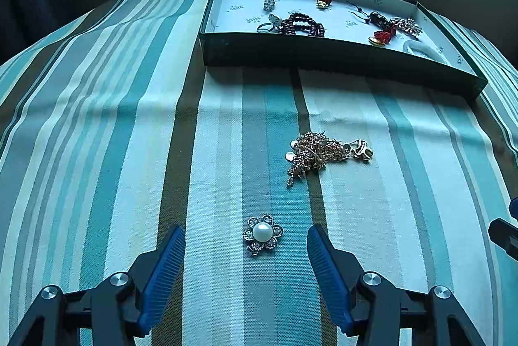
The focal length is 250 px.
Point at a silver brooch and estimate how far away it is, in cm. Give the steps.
Pixel: (263, 234)
Edges: (244, 239), (281, 226)
Apparent size = √((281 - 244)² + (239 - 226)²) = 39 px
True size ≈ 2.2 cm
Depth = focal length · true size / apparent size = 250 · 2.2 / 39 = 14.1 cm
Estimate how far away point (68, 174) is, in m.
0.155
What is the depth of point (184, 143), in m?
0.170
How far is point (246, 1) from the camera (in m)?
0.292
